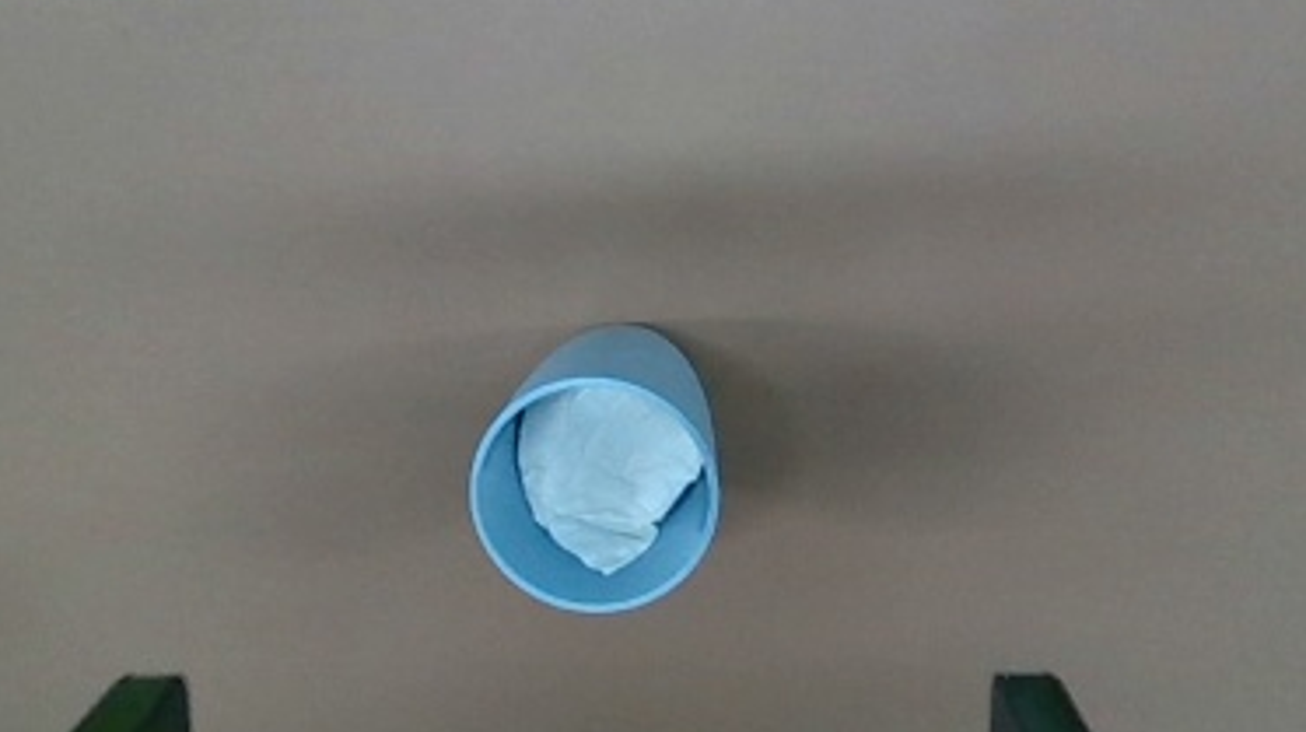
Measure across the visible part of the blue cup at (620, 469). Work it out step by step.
Actual size ≈ 8.6 cm
Edges: (474, 469), (716, 469)
Size in pixels = 716 − 474 = 242 px
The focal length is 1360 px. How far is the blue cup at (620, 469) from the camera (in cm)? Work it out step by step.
Depth = focal length × actual size / size in pixels = 1360 × 8.6 / 242 = 48.3 cm
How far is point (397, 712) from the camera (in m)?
0.562
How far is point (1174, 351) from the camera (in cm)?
51.6
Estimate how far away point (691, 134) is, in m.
0.510
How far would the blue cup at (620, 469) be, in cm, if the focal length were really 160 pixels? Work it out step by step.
Depth = focal length × actual size / size in pixels = 160 × 8.6 / 242 = 5.7 cm
